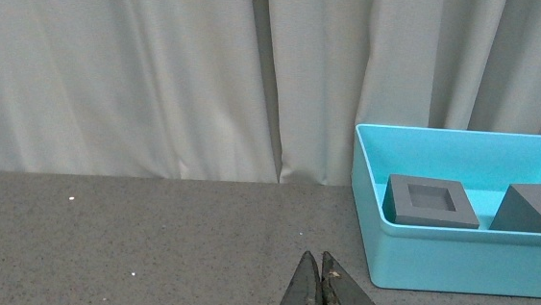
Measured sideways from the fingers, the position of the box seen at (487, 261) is 21.6 centimetres right.
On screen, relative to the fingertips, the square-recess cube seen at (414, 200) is higher.
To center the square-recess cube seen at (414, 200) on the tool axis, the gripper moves 16.2 centimetres right and 17.4 centimetres down.
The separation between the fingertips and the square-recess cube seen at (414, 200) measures 40.1 centimetres.
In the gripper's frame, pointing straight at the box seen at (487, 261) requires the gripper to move down.
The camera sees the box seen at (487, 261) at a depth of 40.3 centimetres.
